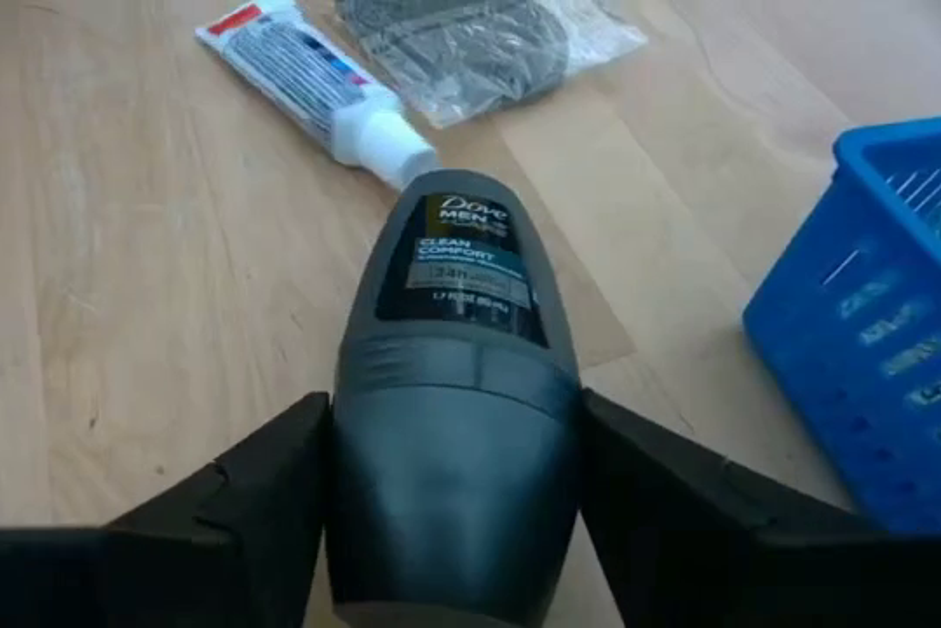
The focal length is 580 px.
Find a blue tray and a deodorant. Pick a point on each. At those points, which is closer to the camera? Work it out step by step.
Blue tray: at (875, 314), depth ~ 11.6 cm
Deodorant: at (452, 377), depth ~ 8.7 cm
Comparison: 8.7 < 11.6
Closer to the camera: deodorant
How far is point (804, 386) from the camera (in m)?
0.137
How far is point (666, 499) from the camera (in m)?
0.072
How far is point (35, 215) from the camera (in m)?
0.146
